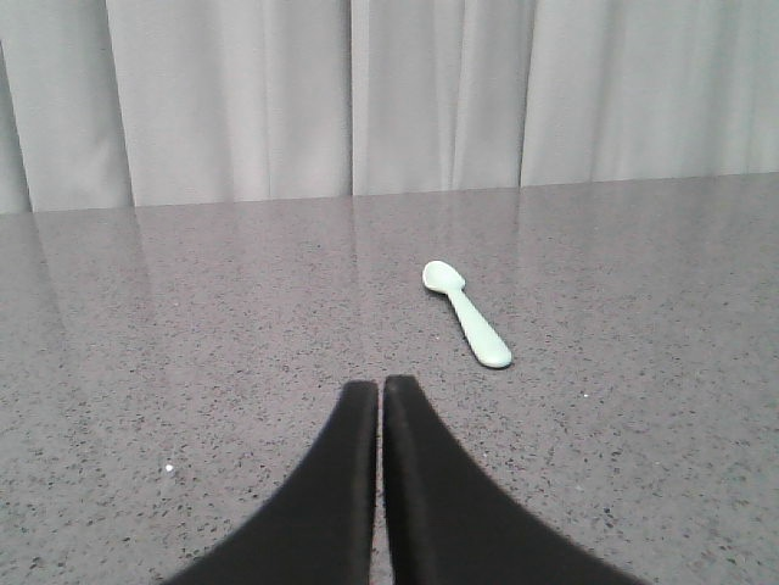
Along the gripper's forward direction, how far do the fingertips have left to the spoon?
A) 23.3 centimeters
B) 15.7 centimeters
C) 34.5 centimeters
C) 34.5 centimeters
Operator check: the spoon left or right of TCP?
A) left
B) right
B) right
